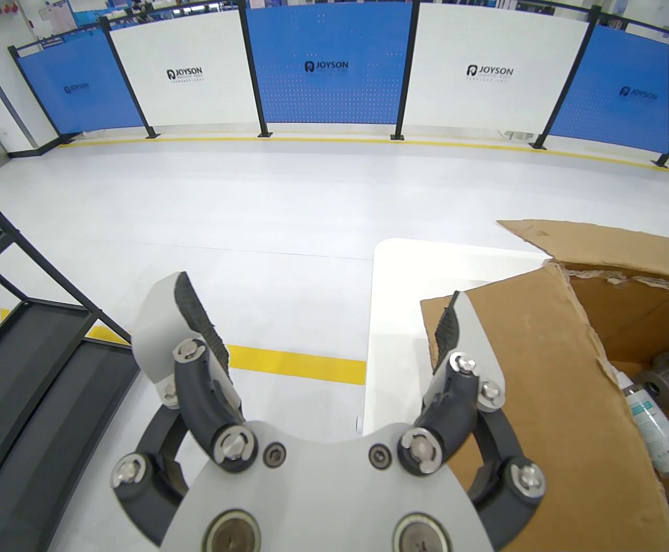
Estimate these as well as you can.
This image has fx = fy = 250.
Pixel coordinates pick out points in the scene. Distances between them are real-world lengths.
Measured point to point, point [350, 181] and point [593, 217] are one hundred eighty-five centimetres apart.
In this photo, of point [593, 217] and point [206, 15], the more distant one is point [206, 15].
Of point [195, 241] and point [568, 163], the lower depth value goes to point [195, 241].
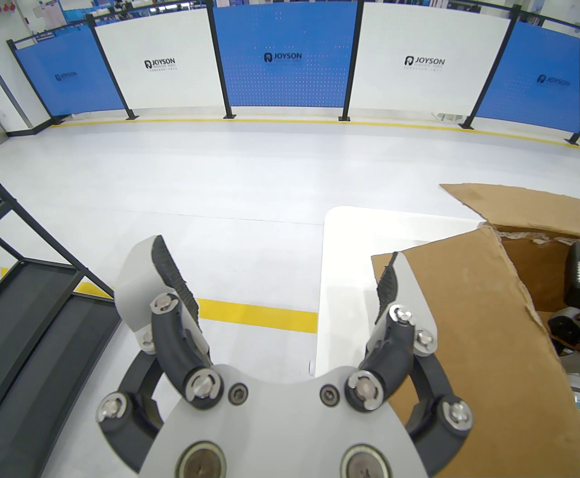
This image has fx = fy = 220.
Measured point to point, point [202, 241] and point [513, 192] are one hundred thirty-six centimetres apart.
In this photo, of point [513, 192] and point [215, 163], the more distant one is point [215, 163].
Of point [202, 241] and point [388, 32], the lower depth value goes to point [202, 241].
